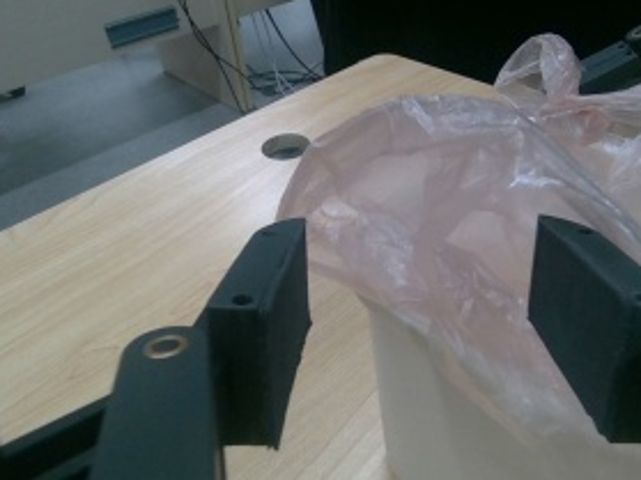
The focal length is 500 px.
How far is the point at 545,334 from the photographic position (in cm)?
9.3

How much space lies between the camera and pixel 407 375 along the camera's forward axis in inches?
7.37

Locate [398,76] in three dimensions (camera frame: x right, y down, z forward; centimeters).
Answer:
(10.0, -20.7, 61.8)

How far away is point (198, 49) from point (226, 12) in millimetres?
280

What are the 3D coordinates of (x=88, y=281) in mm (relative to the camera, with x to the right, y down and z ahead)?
(-173, 31, 393)

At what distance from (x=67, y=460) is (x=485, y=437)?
5.55 inches

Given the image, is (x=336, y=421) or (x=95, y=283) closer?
(x=336, y=421)

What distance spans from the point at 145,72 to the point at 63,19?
0.853 metres

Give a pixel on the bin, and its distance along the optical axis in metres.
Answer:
[458, 435], 0.183 metres

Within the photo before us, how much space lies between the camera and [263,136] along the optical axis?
533 millimetres

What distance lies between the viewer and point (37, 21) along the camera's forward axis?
1336 mm

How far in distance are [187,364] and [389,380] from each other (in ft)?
0.483

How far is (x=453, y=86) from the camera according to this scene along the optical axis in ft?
1.924

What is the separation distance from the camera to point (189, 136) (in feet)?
5.830

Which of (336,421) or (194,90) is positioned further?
(194,90)

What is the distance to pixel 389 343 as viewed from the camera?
18.4 centimetres

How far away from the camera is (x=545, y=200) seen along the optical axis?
0.129 m
